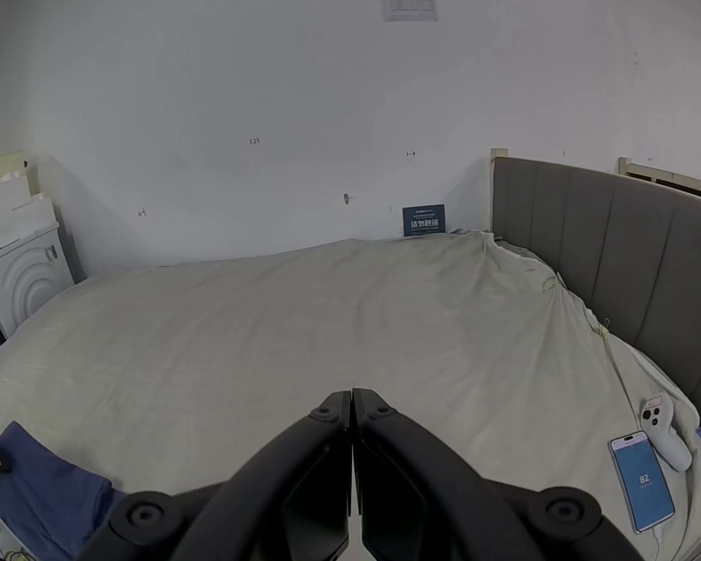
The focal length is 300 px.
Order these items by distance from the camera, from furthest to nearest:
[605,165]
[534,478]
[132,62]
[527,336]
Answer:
[605,165]
[132,62]
[527,336]
[534,478]

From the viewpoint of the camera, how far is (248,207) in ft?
3.851

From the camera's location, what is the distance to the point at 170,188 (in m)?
1.134

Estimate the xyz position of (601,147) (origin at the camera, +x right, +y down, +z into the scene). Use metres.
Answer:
(1.243, -0.639, 1.005)

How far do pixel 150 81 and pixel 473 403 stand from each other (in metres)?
1.600

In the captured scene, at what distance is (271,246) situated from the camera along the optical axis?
1245mm

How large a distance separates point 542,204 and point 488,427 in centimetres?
63.2

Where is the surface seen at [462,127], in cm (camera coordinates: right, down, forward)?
(45.3, -61.2, 103.0)

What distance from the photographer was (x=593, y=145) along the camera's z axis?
100.6cm

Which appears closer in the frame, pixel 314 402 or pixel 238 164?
pixel 314 402

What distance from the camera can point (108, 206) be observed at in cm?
115.7

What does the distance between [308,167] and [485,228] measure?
79.9 centimetres

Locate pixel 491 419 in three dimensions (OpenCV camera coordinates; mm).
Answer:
(203, 205, 371)

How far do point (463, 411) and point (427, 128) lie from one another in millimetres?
1031

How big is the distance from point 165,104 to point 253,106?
16.98 inches

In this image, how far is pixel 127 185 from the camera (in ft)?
3.661

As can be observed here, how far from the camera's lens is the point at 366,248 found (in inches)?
42.76

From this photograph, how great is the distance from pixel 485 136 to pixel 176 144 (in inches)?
51.79

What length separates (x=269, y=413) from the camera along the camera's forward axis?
1.451 feet

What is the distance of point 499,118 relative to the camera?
100.3 centimetres

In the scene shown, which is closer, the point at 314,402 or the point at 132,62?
the point at 314,402

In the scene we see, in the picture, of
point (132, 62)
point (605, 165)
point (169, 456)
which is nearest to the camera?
point (169, 456)

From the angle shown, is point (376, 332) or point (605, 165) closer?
point (376, 332)
